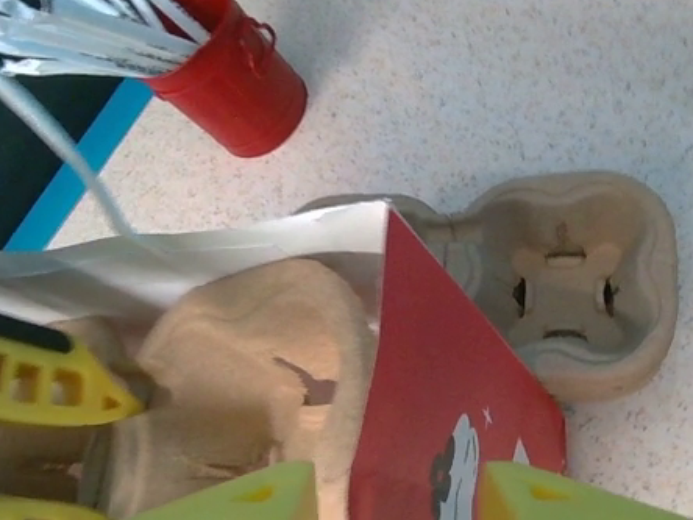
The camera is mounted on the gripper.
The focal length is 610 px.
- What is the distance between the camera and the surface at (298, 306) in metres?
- 0.154 m
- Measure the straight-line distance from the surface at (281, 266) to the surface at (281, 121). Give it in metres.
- 0.372 m
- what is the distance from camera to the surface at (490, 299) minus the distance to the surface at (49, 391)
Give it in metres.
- 0.139 m
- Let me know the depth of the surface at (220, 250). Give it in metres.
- 0.166 m
